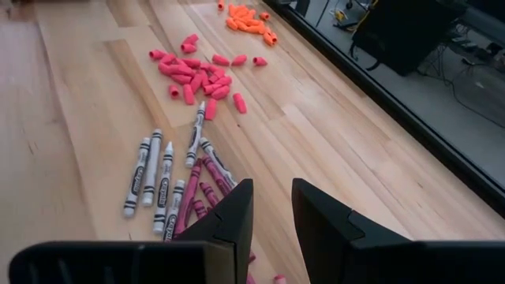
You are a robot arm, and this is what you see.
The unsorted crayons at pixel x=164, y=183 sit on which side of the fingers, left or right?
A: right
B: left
B
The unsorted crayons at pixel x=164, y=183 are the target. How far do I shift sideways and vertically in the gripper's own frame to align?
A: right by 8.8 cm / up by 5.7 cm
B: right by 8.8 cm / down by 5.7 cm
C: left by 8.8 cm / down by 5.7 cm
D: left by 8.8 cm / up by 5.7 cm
C
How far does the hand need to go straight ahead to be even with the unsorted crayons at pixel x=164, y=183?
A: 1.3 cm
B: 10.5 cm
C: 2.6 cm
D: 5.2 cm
B
